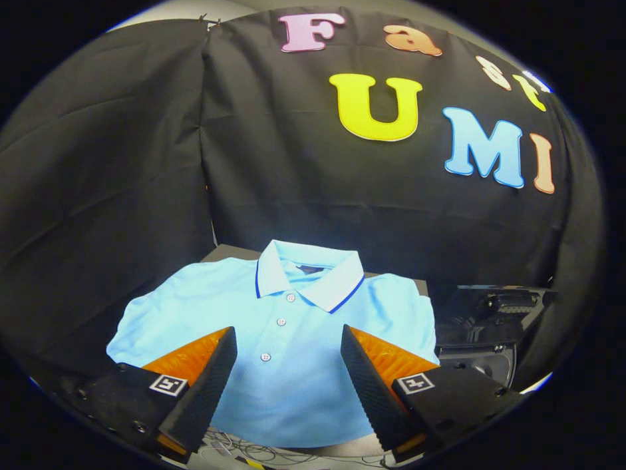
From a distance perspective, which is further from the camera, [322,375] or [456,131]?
[456,131]

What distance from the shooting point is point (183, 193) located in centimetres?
63.5

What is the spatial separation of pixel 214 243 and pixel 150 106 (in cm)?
65.5

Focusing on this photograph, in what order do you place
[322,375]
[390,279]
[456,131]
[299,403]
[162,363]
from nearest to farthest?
1. [162,363]
2. [299,403]
3. [322,375]
4. [390,279]
5. [456,131]

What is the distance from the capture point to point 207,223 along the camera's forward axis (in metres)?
0.749

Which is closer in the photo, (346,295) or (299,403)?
(299,403)

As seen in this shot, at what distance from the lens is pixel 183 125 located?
1.813 ft

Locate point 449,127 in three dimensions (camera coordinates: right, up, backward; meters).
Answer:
(0.489, 0.435, -0.559)

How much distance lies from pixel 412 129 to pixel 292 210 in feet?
1.840

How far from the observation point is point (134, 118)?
1.276ft

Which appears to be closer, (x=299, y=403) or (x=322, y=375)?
(x=299, y=403)

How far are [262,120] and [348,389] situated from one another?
2.609 feet

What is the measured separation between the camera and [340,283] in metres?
0.271

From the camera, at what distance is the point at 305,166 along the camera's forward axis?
718mm

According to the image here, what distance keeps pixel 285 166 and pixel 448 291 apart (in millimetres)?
893

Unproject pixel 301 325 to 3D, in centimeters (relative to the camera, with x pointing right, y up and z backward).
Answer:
(-1.1, -10.8, -20.8)

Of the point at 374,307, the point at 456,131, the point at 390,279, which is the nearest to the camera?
the point at 374,307

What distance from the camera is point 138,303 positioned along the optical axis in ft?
0.635

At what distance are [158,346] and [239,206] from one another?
67.3cm

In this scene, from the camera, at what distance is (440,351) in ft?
1.198

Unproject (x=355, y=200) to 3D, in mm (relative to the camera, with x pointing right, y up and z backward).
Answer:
(152, 142, -754)

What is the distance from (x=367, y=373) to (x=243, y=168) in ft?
2.493

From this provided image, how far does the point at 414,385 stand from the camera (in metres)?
0.059
